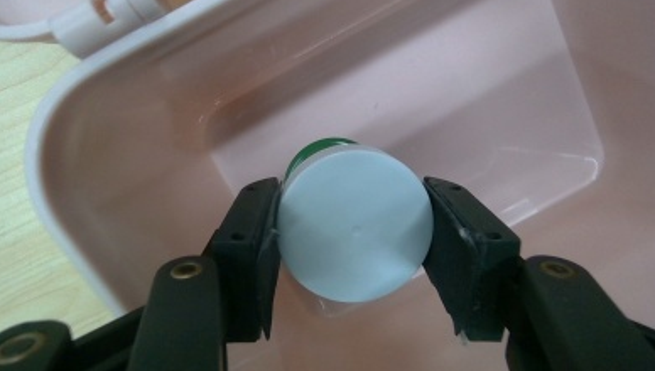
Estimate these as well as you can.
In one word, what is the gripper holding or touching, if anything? Bottle
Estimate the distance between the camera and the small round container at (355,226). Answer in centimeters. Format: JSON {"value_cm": 9.2}
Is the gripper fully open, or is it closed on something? Closed on something
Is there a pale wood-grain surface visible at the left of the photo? Yes, there is.
